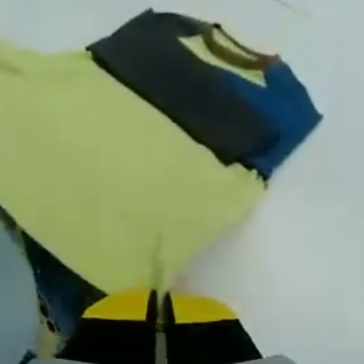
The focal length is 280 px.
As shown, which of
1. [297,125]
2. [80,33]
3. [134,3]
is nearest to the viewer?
[297,125]

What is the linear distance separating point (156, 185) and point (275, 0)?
50.3 centimetres

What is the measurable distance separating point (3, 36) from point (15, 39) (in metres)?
0.043

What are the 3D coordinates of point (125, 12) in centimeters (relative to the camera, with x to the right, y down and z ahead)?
(-10.1, -31.4, 45.1)

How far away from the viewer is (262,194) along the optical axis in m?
0.315

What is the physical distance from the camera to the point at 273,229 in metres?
0.301

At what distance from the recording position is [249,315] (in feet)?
0.866

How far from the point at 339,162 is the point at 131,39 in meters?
0.356

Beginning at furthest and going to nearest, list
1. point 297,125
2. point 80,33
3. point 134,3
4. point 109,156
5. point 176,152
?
point 134,3 > point 80,33 > point 297,125 > point 176,152 > point 109,156

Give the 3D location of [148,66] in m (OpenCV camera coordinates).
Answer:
(-0.046, -0.162, 0.371)

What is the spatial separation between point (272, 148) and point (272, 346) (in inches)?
9.01

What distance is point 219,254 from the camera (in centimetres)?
28.9

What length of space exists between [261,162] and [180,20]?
0.289 metres

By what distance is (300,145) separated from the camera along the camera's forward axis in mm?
345

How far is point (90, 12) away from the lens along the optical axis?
45.3 cm

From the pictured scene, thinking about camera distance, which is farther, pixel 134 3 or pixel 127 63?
pixel 134 3

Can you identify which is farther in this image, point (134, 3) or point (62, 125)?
point (134, 3)

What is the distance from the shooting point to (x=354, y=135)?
14.00 inches

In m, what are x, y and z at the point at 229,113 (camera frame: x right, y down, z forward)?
(0.060, -0.085, 0.341)

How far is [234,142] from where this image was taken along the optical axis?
12.66 inches

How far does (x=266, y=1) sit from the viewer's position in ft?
1.591

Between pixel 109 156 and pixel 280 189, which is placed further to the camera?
pixel 280 189

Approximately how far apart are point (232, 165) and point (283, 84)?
16.3 centimetres
